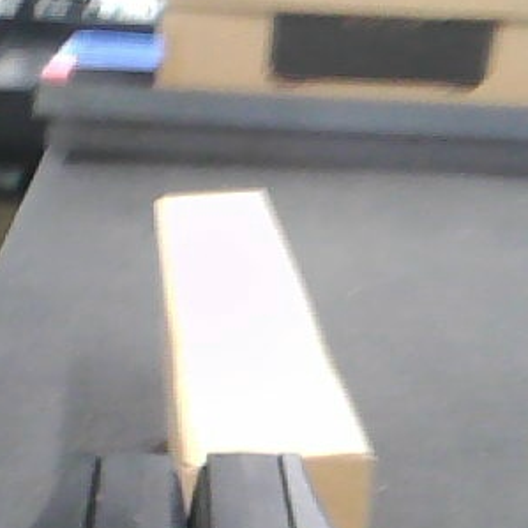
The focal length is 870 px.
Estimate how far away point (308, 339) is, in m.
0.322
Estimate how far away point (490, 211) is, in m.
0.883
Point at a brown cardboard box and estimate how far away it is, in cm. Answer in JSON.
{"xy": [256, 387], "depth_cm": 29.1}
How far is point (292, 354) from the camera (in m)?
0.312
